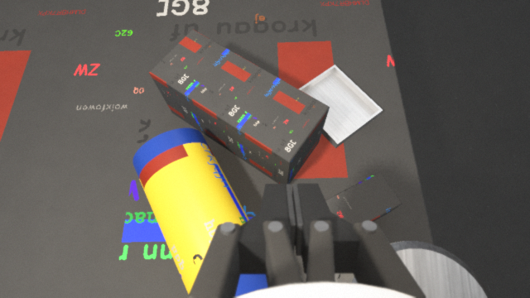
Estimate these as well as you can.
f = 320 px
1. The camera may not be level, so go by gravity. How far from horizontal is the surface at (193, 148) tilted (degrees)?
38°
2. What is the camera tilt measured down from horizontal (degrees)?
67°
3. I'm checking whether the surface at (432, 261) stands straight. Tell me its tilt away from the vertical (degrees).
90°
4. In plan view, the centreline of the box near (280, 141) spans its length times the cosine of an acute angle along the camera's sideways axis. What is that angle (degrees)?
35°
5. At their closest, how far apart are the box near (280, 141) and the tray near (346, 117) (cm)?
0.9 cm
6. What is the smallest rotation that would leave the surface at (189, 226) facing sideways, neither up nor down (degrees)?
76°
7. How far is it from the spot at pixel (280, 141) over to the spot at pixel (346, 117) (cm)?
10.8 cm
